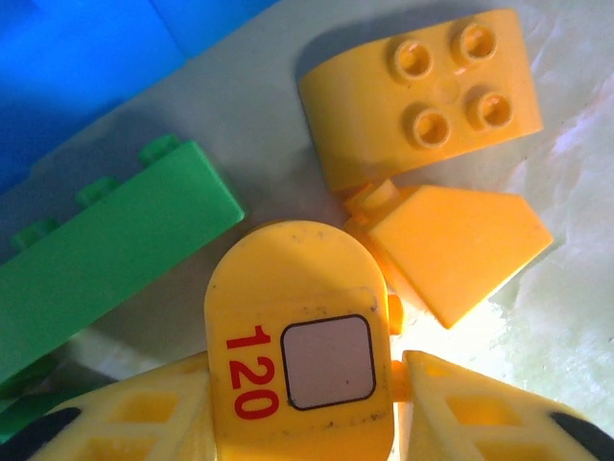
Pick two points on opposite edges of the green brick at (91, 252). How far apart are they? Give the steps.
Physical size: about 1.9 cm
Opposite edges: (70, 221), (124, 299)
Size in pixels = sqrt((124 - 70)^2 + (299 - 221)^2) = 95 px
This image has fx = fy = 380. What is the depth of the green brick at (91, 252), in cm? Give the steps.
Distance from the camera = focal length * physical size / size in pixels = 380 * 1.9 / 95 = 7.6 cm
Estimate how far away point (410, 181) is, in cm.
11.0
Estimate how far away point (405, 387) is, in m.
0.078
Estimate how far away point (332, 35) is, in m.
0.106
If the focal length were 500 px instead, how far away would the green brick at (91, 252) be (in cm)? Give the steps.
Distance from the camera = focal length * physical size / size in pixels = 500 * 1.9 / 95 = 10.0 cm
